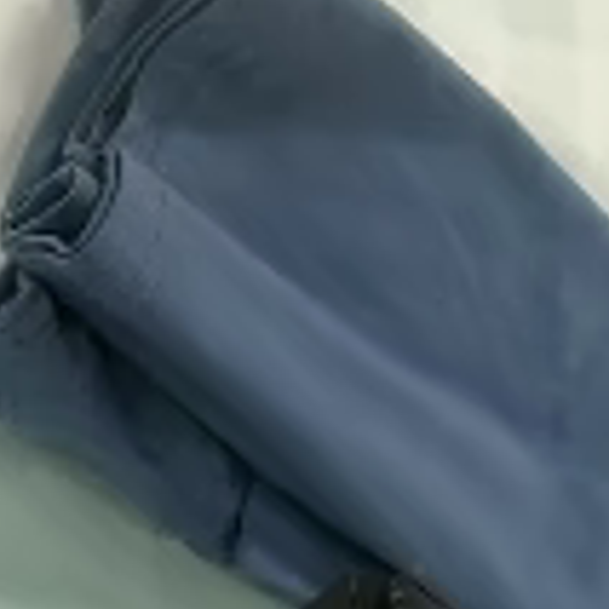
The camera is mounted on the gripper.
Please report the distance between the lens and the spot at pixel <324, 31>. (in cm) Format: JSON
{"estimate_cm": 41.1}
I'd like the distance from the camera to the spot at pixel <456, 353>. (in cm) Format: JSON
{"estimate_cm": 45.1}
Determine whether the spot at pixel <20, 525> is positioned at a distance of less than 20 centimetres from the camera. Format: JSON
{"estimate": false}
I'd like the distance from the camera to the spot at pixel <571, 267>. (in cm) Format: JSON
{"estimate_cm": 47.2}
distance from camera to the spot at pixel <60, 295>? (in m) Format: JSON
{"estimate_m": 0.354}
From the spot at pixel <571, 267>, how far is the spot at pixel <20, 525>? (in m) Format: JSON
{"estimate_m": 0.214}
